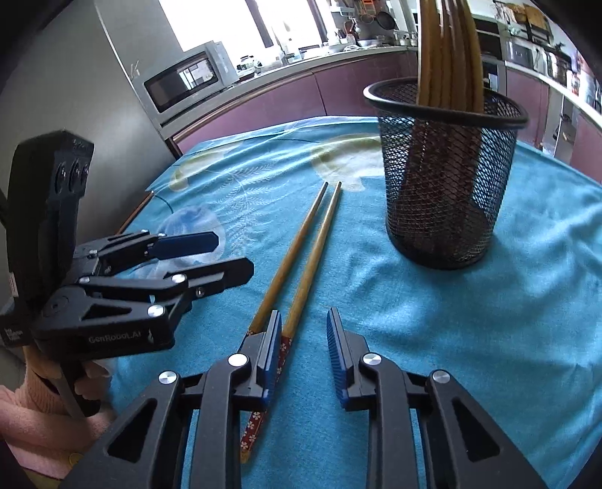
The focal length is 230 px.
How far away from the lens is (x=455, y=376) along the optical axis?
0.086 meters

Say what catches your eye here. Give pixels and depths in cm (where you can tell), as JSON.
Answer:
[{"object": "mesh cup", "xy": [447, 180]}, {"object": "cloth-covered bench", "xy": [470, 320], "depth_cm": 9.9}]

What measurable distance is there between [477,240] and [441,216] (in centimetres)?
3.2

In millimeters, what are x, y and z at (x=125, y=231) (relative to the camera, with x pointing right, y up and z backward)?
(-310, 50, -318)

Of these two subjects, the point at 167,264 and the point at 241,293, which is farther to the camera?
the point at 167,264

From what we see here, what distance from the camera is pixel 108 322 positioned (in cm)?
6.5

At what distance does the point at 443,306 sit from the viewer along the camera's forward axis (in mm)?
110

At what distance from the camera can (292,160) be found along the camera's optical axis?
0.848 feet

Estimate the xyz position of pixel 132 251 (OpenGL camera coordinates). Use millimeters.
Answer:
(-129, 7, -141)

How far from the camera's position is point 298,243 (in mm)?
169

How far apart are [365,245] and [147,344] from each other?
0.463ft

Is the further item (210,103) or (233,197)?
(210,103)

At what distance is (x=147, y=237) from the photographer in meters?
0.153

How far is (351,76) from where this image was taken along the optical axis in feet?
3.245

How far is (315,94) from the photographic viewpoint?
884 millimetres

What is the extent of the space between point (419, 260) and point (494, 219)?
56 millimetres

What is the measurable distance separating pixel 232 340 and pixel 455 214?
0.150 m

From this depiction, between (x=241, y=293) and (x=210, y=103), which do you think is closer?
(x=241, y=293)
